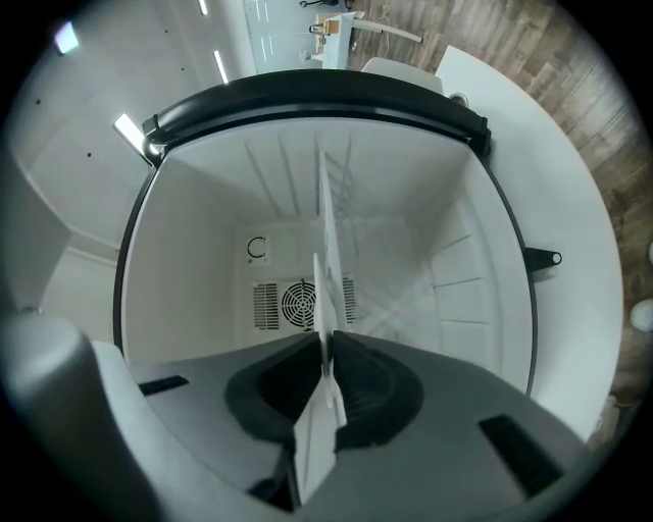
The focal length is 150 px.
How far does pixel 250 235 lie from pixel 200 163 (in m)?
0.17

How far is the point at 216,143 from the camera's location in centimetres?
11.9

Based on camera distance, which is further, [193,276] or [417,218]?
[417,218]

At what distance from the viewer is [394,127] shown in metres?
0.12

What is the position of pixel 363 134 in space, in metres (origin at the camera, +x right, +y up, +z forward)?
(0.038, 0.130, 0.133)

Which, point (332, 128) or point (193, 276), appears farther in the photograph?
point (193, 276)

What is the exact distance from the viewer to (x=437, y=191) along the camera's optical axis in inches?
8.54

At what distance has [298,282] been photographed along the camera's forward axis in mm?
269

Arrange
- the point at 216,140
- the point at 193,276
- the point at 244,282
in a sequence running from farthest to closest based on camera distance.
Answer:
the point at 244,282
the point at 193,276
the point at 216,140

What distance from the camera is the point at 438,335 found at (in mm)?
246

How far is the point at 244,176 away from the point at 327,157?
108 mm

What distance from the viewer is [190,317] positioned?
0.16 metres

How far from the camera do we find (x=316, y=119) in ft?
0.39

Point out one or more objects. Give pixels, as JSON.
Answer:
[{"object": "plate", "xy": [321, 292]}]

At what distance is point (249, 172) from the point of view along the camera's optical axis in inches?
6.61

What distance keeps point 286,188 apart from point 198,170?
11.9 centimetres

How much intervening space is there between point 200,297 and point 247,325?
10.2cm

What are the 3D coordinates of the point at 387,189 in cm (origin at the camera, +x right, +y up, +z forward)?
(9.4, 10.8, 22.0)
